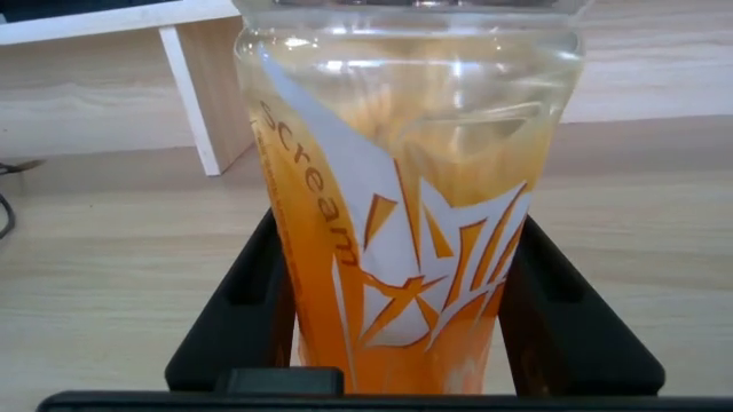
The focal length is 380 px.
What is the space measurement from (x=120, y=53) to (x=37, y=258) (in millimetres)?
287

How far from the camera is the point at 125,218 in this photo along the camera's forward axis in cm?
36.2

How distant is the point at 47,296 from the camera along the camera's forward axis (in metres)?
0.27

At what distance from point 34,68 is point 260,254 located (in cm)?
61.9

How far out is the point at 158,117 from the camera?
20.18 inches

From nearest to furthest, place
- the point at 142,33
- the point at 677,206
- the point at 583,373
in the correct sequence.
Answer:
1. the point at 583,373
2. the point at 677,206
3. the point at 142,33

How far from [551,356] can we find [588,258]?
193 mm

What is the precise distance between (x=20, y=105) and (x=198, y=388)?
692 millimetres

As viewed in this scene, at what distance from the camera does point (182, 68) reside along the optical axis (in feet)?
1.21

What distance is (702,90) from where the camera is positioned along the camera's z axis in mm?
385

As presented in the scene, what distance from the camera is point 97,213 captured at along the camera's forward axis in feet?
1.24

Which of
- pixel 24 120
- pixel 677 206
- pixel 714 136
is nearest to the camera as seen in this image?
pixel 677 206

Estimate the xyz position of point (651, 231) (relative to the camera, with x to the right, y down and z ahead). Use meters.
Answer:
(0.189, 0.018, 0.250)

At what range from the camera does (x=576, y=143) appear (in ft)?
1.23

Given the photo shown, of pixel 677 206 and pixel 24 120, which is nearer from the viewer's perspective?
pixel 677 206

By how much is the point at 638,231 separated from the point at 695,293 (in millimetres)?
56

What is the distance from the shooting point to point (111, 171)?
479 mm

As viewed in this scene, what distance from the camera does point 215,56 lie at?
0.42 meters

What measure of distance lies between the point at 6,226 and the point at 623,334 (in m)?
0.52

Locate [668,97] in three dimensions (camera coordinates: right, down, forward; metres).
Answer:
(0.315, -0.113, 0.392)

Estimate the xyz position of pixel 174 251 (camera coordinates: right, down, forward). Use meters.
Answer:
(-0.155, 0.037, 0.300)

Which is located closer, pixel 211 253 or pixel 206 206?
pixel 211 253

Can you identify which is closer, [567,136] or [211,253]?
[211,253]
